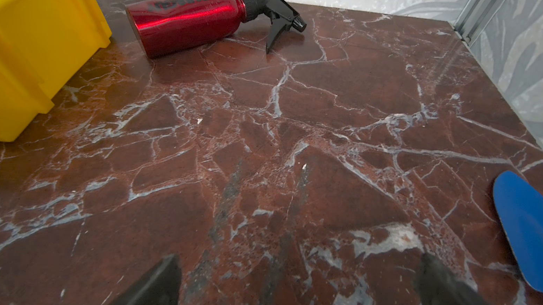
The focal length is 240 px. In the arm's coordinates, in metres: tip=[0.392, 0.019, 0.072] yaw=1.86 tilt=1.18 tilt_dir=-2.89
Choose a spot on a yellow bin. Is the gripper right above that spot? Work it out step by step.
Yellow bin: pixel (38, 24)
Where the gripper would land: (282, 292)
Error right in the image ≈ -0.199 m
Error up in the image ≈ 0.155 m
Image right, in the arm's axes = (cos(yaw), sin(yaw)) = (cos(1.86), sin(1.86)) = (-0.285, 0.958)
Image up, in the arm's axes = (-sin(yaw), cos(yaw)) = (-0.958, -0.285)
Move = error right × image right + error up × image up = -0.199 × (-0.285, 0.958) + 0.155 × (-0.958, -0.285) = (-0.092, -0.235) m
Target = tip + move = (0.392, 0.019) + (-0.092, -0.235) = (0.300, -0.216) m
Length of the move = √((-0.092)² + (-0.235)²) = 0.252 m
Lined up (within 0.02 m)? 0.252 ≥ 0.02, so no
